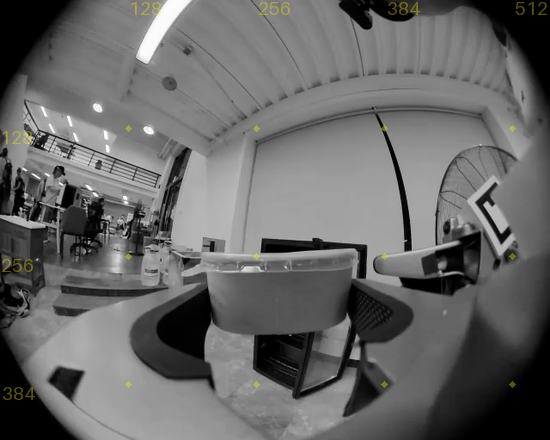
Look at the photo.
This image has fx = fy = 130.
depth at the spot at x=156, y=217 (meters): 3.80
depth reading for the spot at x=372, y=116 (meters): 1.07
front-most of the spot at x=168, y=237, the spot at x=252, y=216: spot at x=252, y=216
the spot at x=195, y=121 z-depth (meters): 1.70
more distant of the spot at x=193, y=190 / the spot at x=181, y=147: spot at x=181, y=147
